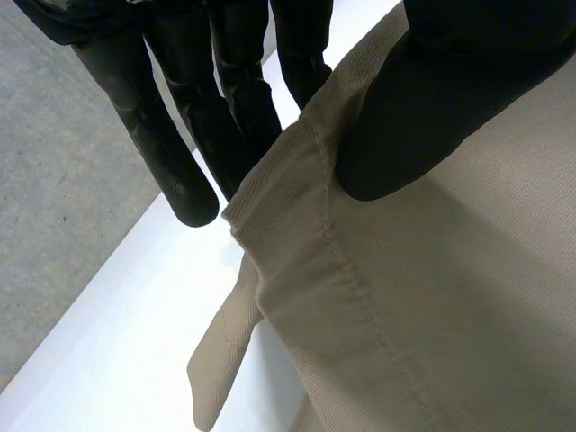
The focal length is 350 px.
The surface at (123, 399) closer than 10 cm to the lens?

No.

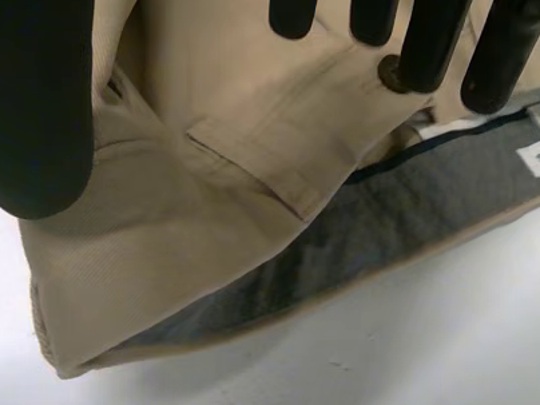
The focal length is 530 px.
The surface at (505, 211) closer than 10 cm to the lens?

No.

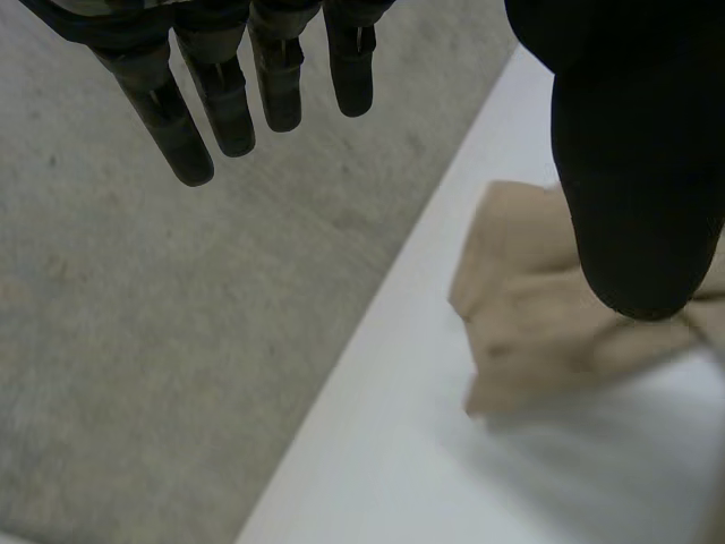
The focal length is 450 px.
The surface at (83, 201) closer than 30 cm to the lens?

No.

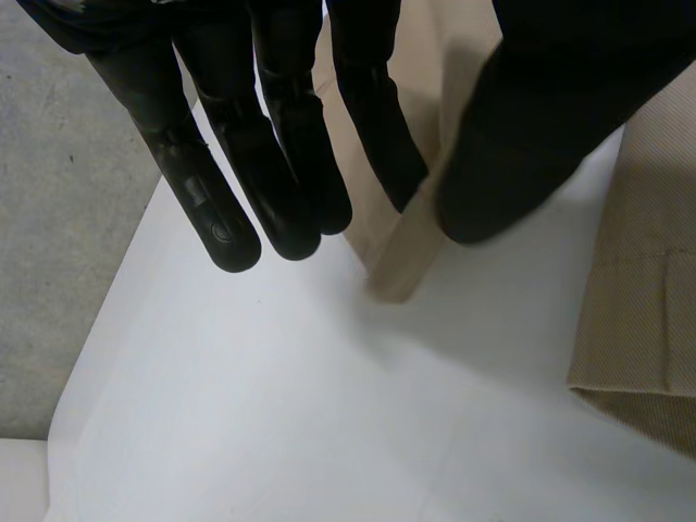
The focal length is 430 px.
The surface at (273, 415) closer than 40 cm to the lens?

Yes.

